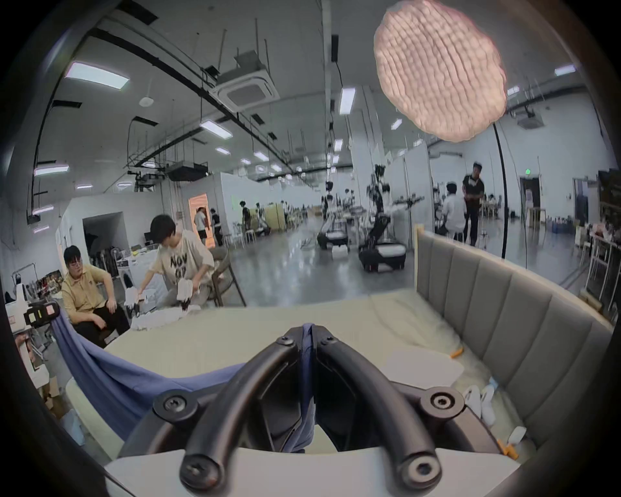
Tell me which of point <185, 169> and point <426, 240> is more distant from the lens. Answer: Point <185, 169>
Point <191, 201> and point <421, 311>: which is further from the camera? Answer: Point <191, 201>
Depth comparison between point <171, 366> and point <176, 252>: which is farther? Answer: Point <176, 252>
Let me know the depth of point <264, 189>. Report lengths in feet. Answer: 23.1 feet
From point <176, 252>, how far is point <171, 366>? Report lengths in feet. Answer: 3.5 feet
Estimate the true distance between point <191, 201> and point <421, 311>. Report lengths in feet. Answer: 26.1 feet
